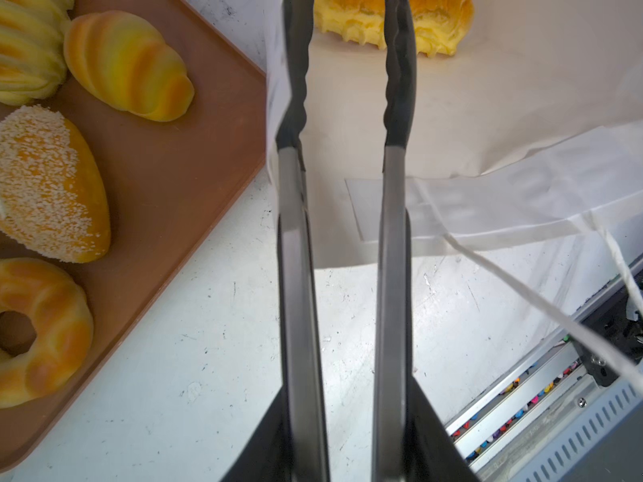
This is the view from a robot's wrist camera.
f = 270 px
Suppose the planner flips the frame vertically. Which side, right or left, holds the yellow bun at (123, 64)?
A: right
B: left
B
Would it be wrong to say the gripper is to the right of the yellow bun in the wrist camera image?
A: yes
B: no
B
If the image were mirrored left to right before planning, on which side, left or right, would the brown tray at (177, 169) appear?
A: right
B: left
A
